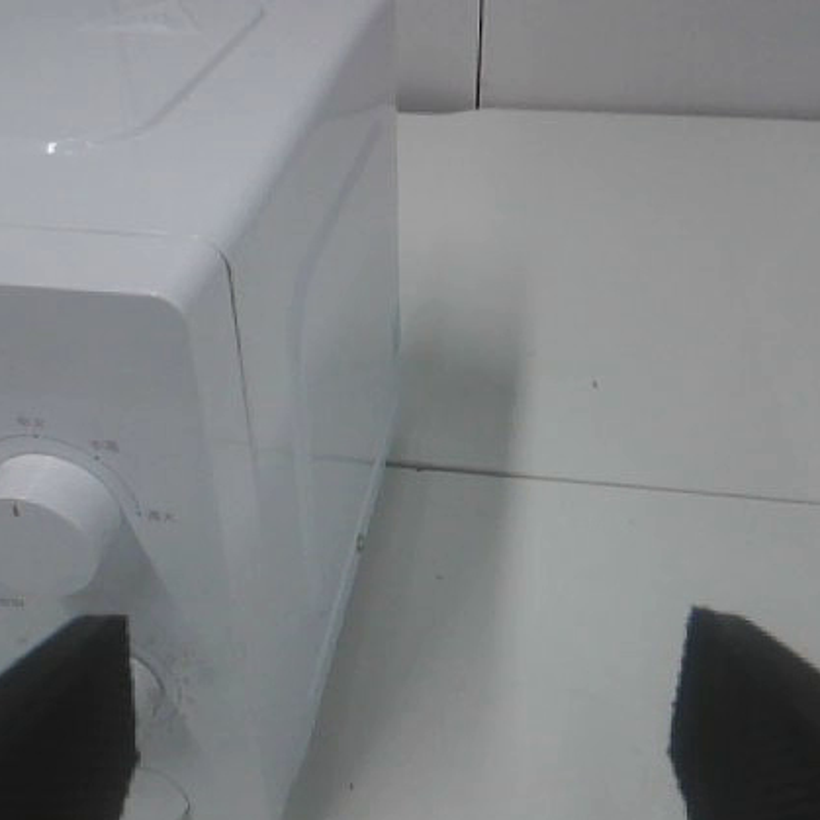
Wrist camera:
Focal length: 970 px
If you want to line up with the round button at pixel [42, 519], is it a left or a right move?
left

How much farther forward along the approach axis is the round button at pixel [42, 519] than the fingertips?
~0.130 m

